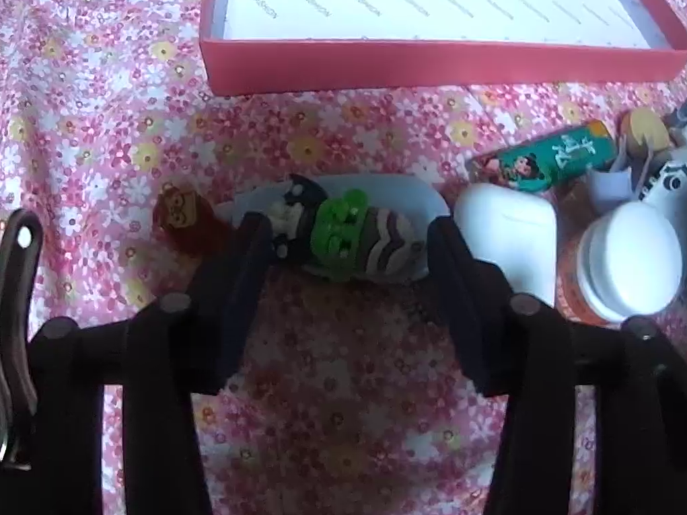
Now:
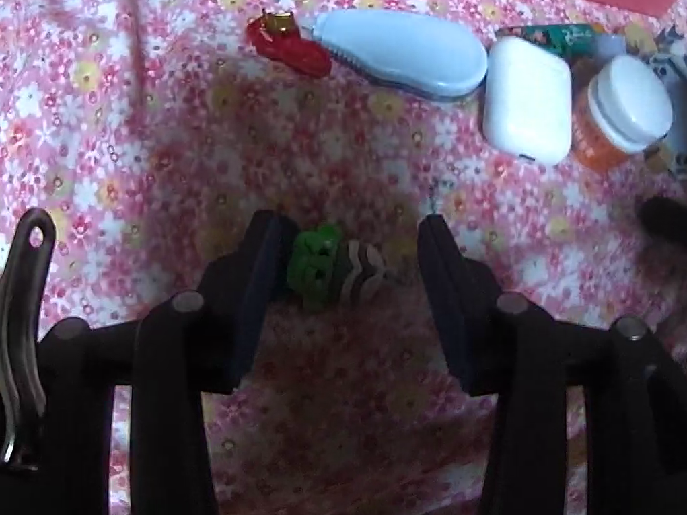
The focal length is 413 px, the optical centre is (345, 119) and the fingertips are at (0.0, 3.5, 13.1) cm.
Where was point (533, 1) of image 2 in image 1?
[517, 103]
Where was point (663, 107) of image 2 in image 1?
[668, 267]
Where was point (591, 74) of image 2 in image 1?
[584, 224]
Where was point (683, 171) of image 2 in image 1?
out of view
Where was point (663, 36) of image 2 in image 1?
[675, 117]
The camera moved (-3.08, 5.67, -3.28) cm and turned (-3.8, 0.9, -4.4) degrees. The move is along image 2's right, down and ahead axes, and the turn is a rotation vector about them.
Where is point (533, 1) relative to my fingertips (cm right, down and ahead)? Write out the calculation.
Match in image 1: (517, 103)
Lens distortion: too large to triangulate
Depth by eye ≈ 22.2 cm
Right of the camera ≈ 11.2 cm
Down from the camera ≈ -7.0 cm
Offset = (right, down, depth) - fingertips = (11.2, -7.0, 22.2) - (0.0, 3.5, 13.1) = (11.2, -10.5, 9.1) cm
Between the fingers? no
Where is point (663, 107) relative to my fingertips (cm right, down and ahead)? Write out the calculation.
Match in image 1: (668, 267)
Lens distortion: too large to triangulate
Depth by eye ≈ 14.0 cm
Right of the camera ≈ 13.8 cm
Down from the camera ≈ -0.5 cm
Offset = (right, down, depth) - fingertips = (13.8, -0.5, 14.0) - (0.0, 3.5, 13.1) = (13.8, -4.0, 0.9) cm
Between the fingers? no
